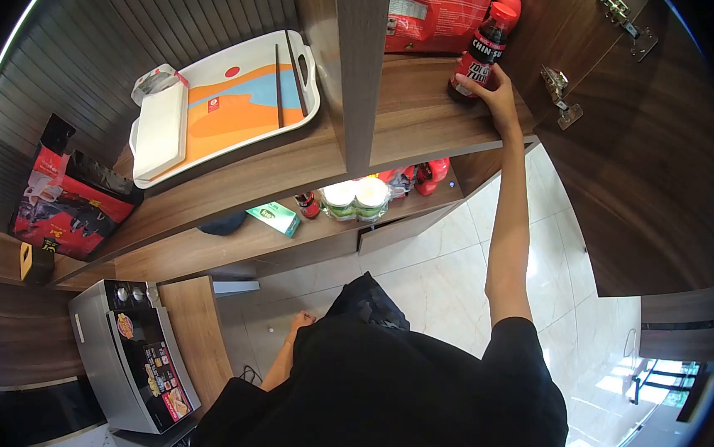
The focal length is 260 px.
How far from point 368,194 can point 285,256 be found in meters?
0.862

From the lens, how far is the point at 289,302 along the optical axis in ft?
4.789

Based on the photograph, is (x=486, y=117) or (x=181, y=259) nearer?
(x=486, y=117)

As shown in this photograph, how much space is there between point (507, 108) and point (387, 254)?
1.272 m

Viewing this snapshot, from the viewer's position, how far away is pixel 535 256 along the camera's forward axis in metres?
1.512

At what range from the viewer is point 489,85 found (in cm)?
33.2

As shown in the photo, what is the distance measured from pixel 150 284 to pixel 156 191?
0.561 m

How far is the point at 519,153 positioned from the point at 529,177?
5.852 ft

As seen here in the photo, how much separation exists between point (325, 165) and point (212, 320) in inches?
26.50

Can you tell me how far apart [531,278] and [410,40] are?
1769mm

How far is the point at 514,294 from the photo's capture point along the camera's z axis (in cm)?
30.5

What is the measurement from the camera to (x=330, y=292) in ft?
5.154

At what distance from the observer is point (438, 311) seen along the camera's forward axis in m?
1.455

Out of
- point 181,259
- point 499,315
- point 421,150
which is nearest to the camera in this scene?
point 499,315

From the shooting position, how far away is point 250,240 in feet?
2.498

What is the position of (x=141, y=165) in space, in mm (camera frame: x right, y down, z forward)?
(-373, -103, 315)

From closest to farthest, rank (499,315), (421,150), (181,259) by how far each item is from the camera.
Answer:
(499,315) → (421,150) → (181,259)

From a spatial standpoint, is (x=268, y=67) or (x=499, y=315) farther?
(x=268, y=67)

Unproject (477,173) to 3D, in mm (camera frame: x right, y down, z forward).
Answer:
(361, -149, 692)

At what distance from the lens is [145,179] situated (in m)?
0.320

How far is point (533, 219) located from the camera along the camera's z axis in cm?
156.6

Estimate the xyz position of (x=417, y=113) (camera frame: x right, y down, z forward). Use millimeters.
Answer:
(99, -178, 377)
